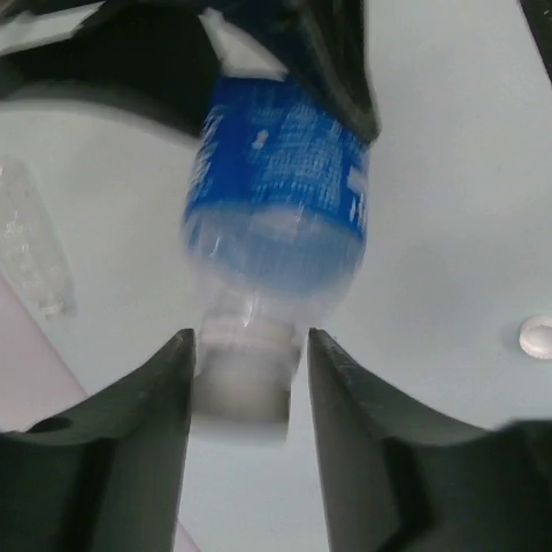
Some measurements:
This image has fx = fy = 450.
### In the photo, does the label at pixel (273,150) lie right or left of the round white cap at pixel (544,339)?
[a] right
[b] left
b

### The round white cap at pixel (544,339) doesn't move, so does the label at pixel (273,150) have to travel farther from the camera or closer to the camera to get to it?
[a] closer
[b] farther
b

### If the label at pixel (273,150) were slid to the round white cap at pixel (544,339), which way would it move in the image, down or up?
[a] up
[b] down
b

